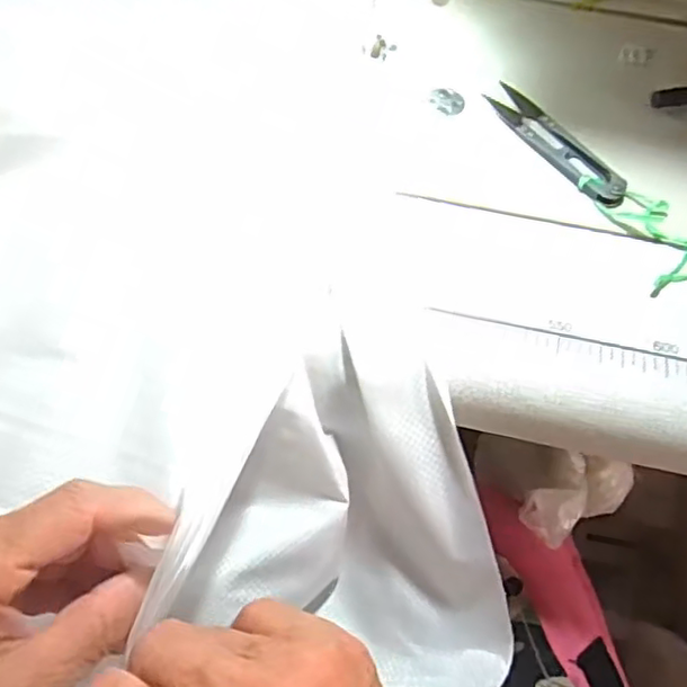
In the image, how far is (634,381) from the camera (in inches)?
12.43

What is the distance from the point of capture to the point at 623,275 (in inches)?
13.40

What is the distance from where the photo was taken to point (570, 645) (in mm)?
442

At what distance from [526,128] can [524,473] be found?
241 millimetres

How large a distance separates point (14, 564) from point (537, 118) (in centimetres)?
33.3

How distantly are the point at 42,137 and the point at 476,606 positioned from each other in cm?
30.4

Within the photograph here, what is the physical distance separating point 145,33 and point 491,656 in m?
0.363

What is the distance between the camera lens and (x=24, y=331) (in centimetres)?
29.2

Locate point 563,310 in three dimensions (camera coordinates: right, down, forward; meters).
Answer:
(0.105, -0.016, 0.331)

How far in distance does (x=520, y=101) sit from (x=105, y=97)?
22.3 centimetres

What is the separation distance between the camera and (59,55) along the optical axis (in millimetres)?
334

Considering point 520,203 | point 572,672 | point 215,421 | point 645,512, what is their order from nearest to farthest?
point 215,421 < point 520,203 < point 572,672 < point 645,512

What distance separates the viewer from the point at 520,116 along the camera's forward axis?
38.7cm

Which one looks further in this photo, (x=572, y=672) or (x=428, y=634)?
(x=572, y=672)

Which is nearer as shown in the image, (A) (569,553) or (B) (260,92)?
(B) (260,92)

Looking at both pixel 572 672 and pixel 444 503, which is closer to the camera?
pixel 444 503

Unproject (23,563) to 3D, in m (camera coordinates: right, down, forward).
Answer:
(-0.097, 0.067, 0.209)

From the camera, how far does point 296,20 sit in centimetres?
39.6

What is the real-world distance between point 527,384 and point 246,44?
0.799 feet

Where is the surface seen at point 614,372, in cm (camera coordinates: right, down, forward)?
(12.4, 1.3, 31.7)

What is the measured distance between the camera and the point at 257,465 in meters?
0.347

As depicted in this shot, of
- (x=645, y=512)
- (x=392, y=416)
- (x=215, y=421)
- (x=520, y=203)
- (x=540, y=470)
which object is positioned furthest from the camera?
(x=645, y=512)

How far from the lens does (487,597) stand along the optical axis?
33.3 centimetres
